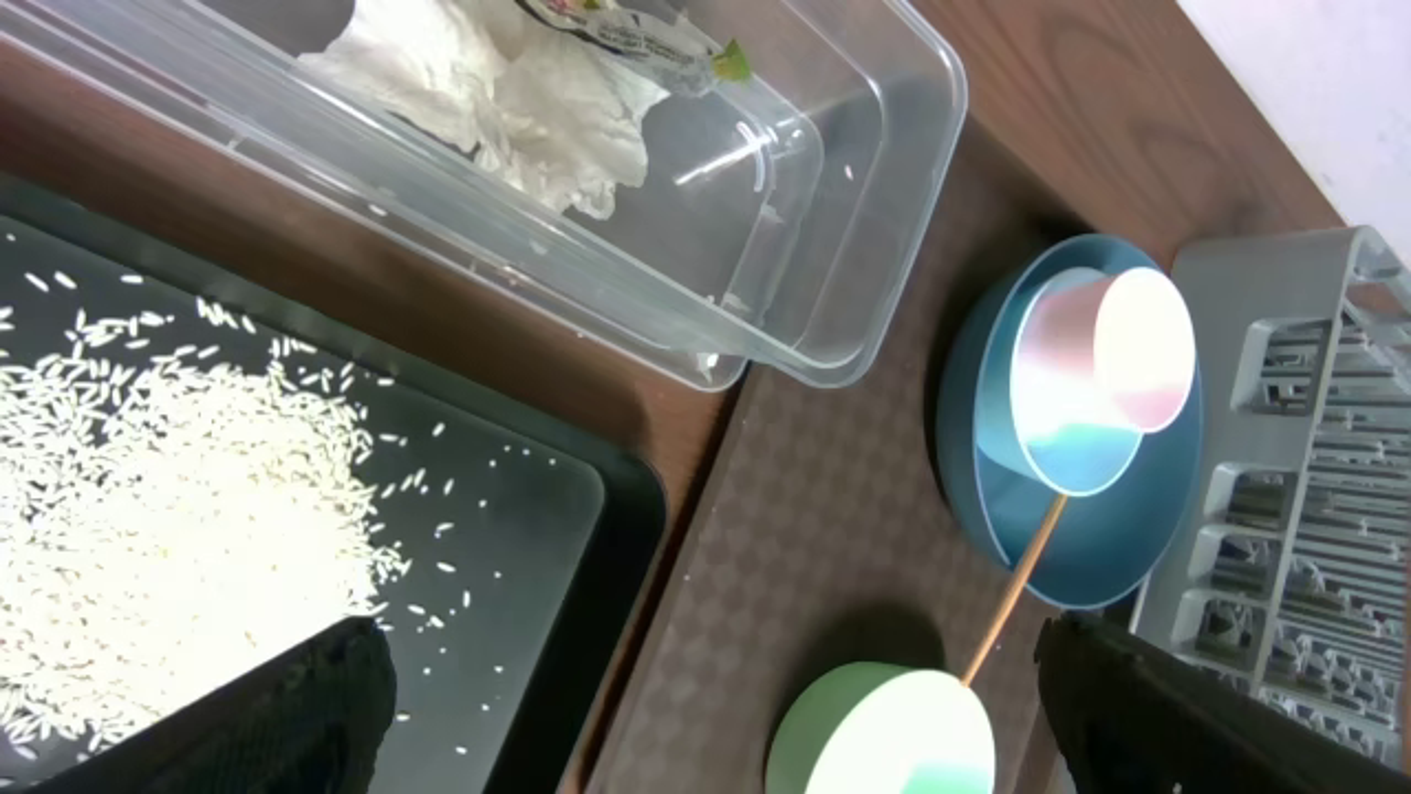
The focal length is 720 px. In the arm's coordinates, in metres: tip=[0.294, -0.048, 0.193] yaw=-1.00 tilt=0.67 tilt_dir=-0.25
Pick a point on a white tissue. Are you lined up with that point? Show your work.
White tissue: pixel (516, 91)
Spot straight below the gripper: (438, 477)
Gap right in the picture: about 0.018 m
Gap up in the picture: about 0.133 m
Picture right, in the arm's axes = (cos(yaw), sin(yaw)) = (cos(-1.00), sin(-1.00)) = (0.540, -0.841)
Picture up, in the arm's axes = (-sin(yaw), cos(yaw)) = (0.841, 0.540)
Move = gap right * picture right + gap up * picture up = 0.018 * (0.540, -0.841) + 0.133 * (0.841, 0.540) = (0.122, 0.057) m
New position = tip + move = (0.294, -0.048) + (0.122, 0.057) = (0.416, 0.009) m
Length of the move = sqrt(0.122^2 + 0.057^2) = 0.135 m
Lined up (within 0.02 m)? 0.135 >= 0.02, so no
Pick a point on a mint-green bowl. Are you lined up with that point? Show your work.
Mint-green bowl: pixel (885, 728)
Spot straight below the gripper: (438, 477)
Gap right in the picture: about 0.221 m
Gap up in the picture: about -0.143 m
Picture right, in the arm's axes = (cos(yaw), sin(yaw)) = (cos(-1.00), sin(-1.00)) = (0.540, -0.841)
Picture up, in the arm's axes = (-sin(yaw), cos(yaw)) = (0.841, 0.540)
Move = gap right * picture right + gap up * picture up = 0.221 * (0.540, -0.841) + (-0.143) * (0.841, 0.540) = (-0.001, -0.263) m
New position = tip + move = (0.294, -0.048) + (-0.001, -0.263) = (0.293, -0.311) m
Length of the move = sqrt((-0.001)^2 + (-0.263)^2) = 0.263 m
Lined up (within 0.02 m)? 0.263 >= 0.02, so no
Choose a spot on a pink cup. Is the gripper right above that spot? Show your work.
Pink cup: pixel (1105, 356)
Spot straight below the gripper: (438, 477)
Gap right in the picture: about 0.267 m
Gap up in the picture: about 0.051 m
Picture right, in the arm's axes = (cos(yaw), sin(yaw)) = (cos(-1.00), sin(-1.00)) = (0.540, -0.841)
Picture up, in the arm's axes = (-sin(yaw), cos(yaw)) = (0.841, 0.540)
Move = gap right * picture right + gap up * picture up = 0.267 * (0.540, -0.841) + 0.051 * (0.841, 0.540) = (0.187, -0.197) m
New position = tip + move = (0.294, -0.048) + (0.187, -0.197) = (0.481, -0.245) m
Length of the move = sqrt(0.187^2 + (-0.197)^2) = 0.272 m
Lined up (within 0.02 m)? 0.272 >= 0.02, so no
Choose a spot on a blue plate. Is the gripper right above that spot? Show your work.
Blue plate: pixel (1110, 541)
Spot straight below the gripper: (438, 477)
Gap right in the picture: about 0.375 m
Gap up in the picture: about -0.055 m
Picture right, in the arm's axes = (cos(yaw), sin(yaw)) = (cos(-1.00), sin(-1.00)) = (0.540, -0.841)
Picture up, in the arm's axes = (-sin(yaw), cos(yaw)) = (0.841, 0.540)
Move = gap right * picture right + gap up * picture up = 0.375 * (0.540, -0.841) + (-0.055) * (0.841, 0.540) = (0.156, -0.345) m
New position = tip + move = (0.294, -0.048) + (0.156, -0.345) = (0.450, -0.393) m
Length of the move = sqrt(0.156^2 + (-0.345)^2) = 0.379 m
Lined up (within 0.02 m)? 0.379 >= 0.02, so no
